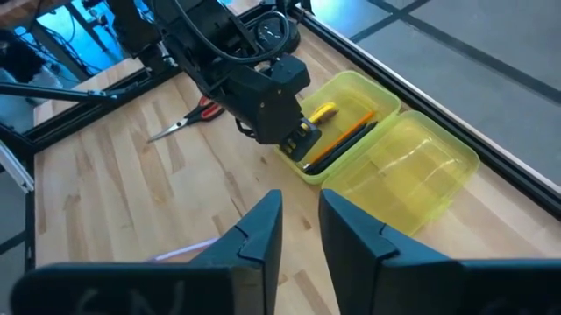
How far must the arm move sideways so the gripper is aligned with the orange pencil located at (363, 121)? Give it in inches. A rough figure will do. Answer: Right 5 in
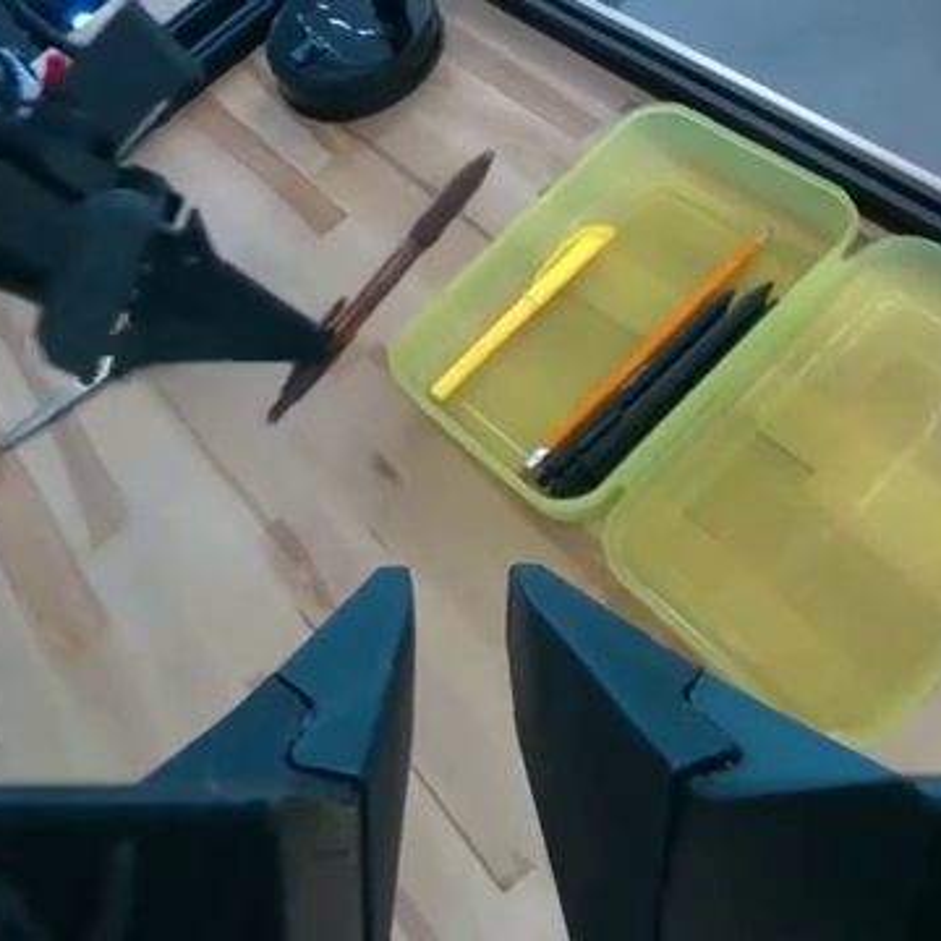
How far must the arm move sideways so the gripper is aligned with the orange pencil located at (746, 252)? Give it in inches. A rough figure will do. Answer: Right 7 in
